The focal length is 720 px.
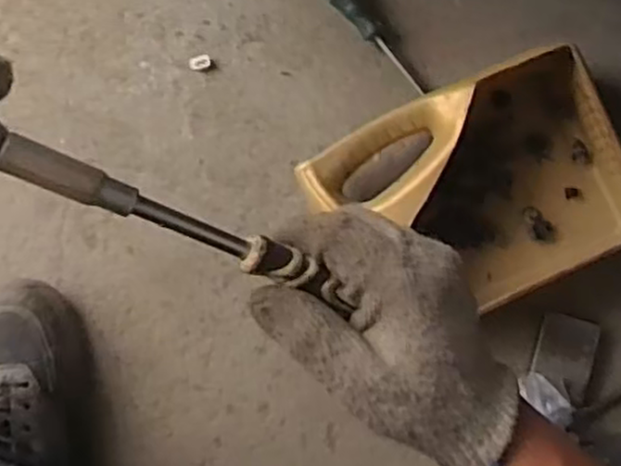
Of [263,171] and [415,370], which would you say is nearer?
[415,370]

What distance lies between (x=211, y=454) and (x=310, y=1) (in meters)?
0.462

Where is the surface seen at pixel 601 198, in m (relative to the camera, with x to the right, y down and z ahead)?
(0.301, -0.035, 0.713)

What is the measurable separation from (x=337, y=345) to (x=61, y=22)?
587 mm

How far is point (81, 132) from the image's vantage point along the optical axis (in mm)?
783

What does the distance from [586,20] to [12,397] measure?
2.149 ft

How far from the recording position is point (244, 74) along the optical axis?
755mm

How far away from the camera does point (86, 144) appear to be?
78.2cm

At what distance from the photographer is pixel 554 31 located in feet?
2.424

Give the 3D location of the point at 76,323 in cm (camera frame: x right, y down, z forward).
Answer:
(-21.7, 8.1, 75.0)

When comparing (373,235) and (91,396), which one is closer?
(373,235)

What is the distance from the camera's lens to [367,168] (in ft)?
2.420

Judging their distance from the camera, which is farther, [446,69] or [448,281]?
[446,69]

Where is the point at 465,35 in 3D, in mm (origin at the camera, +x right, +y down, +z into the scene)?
(163, -207, 726)

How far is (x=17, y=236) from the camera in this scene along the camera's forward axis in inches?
30.34

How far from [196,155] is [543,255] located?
0.365 metres

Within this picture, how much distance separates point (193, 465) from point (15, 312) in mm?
219

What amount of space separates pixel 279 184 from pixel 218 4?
201mm

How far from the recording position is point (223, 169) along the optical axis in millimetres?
756

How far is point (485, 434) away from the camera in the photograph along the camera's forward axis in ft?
1.099

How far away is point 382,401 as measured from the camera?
12.73 inches
